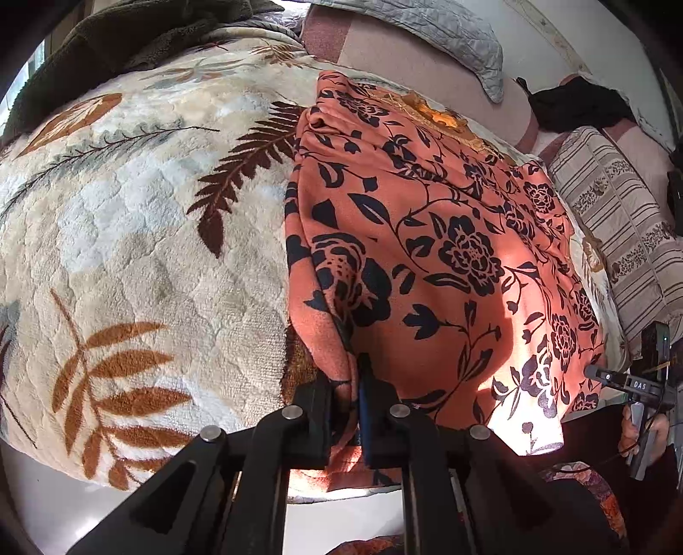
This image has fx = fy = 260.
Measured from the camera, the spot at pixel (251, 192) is 15 centimetres away.
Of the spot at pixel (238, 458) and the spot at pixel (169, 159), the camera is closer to the spot at pixel (238, 458).
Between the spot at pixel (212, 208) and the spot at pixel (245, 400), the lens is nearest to the spot at pixel (245, 400).
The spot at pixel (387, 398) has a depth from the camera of 9 centimetres.
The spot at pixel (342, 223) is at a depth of 15 centimetres.
